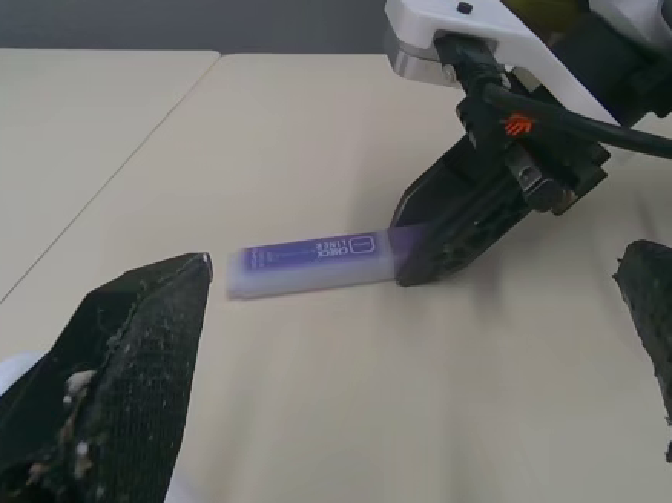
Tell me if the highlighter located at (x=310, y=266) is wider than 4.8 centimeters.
No.

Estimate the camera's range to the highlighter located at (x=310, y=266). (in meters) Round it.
Estimated at 0.29 meters.

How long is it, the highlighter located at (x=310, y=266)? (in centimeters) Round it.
My estimate is 9 centimeters.

